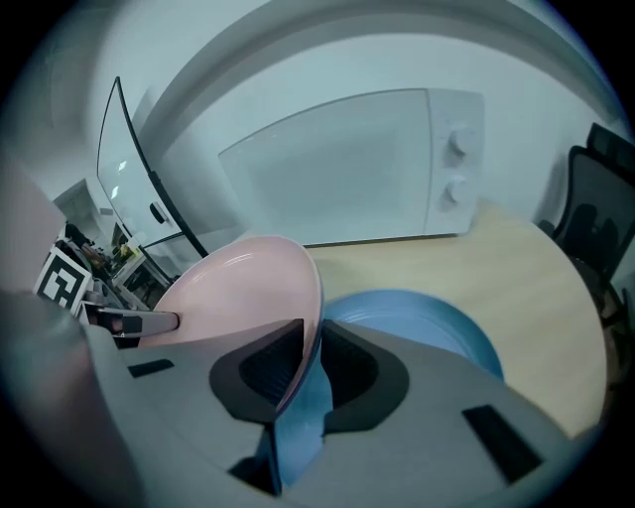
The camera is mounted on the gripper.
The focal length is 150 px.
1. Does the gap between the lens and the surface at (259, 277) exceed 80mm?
yes
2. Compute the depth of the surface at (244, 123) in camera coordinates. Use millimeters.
roughly 501mm
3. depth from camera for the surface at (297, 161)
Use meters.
roughly 0.215m
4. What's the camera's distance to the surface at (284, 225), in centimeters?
roughly 30.4cm
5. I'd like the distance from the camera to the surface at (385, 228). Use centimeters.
roughly 25.8cm
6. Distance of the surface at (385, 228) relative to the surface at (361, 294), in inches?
roughly 5.5in
